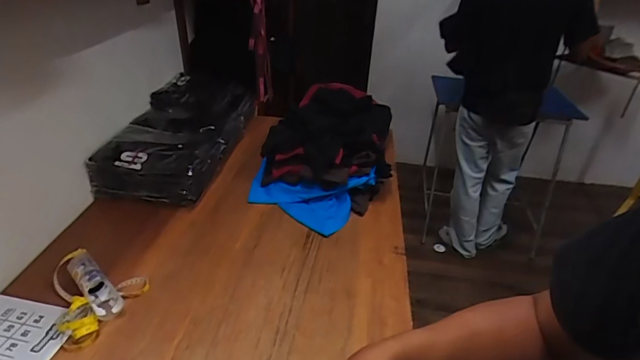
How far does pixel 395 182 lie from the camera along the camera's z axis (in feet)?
4.365

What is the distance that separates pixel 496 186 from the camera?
222.1 cm

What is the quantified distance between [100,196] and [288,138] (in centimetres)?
55.8

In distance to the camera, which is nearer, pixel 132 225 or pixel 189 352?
pixel 189 352

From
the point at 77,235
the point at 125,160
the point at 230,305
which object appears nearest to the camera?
the point at 230,305

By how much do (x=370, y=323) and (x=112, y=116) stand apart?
101.2 centimetres

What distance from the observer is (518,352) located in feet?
1.306

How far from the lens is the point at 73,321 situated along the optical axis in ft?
2.651

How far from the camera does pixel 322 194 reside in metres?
1.214

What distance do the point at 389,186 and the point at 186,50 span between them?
0.994 meters

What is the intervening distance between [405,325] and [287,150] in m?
0.582

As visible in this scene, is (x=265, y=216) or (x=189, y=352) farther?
(x=265, y=216)

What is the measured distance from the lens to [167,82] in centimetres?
154.3

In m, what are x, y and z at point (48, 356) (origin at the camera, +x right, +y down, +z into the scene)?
(-0.513, 0.333, 0.769)

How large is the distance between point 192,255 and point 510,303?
0.806m

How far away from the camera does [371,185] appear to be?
1.242 metres

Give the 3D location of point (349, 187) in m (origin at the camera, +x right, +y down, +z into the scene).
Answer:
(0.089, 0.022, 1.216)

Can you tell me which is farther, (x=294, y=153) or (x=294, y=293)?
(x=294, y=153)

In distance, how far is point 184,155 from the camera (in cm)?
114.6

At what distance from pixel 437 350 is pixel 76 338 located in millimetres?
723

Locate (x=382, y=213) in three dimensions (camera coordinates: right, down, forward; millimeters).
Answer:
(191, 103, 1238)

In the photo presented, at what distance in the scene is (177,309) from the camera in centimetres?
88.5

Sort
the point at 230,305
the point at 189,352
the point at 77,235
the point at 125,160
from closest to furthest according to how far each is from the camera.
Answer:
the point at 189,352
the point at 230,305
the point at 77,235
the point at 125,160
